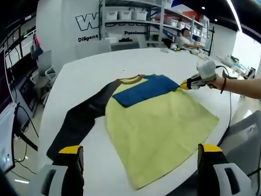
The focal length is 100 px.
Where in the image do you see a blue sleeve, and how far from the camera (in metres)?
(144,90), 0.407 metres

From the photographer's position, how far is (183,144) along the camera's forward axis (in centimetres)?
21.8

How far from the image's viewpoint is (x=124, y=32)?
2379 mm

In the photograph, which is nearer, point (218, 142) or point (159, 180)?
point (159, 180)

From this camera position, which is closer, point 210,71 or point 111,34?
point 210,71

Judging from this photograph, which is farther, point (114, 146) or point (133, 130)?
point (133, 130)

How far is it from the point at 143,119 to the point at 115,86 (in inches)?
8.35

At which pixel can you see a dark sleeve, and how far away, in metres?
(81, 121), 0.289 metres

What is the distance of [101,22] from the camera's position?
6.179 ft

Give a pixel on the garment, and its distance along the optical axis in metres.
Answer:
(155,125), 0.275 metres

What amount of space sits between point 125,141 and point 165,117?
145 millimetres

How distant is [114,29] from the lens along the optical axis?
7.296ft

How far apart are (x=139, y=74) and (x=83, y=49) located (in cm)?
91.7

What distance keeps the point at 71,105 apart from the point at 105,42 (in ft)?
3.420

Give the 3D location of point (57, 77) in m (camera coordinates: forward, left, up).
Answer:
(0.593, 0.560, 0.159)

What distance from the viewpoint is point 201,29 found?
260.7 centimetres

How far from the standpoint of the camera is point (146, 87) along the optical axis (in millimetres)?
428

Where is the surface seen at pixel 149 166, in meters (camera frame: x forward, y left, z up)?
(0.186, -0.042, -0.158)

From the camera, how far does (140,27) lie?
2.466 m

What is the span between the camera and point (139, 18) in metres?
1.692
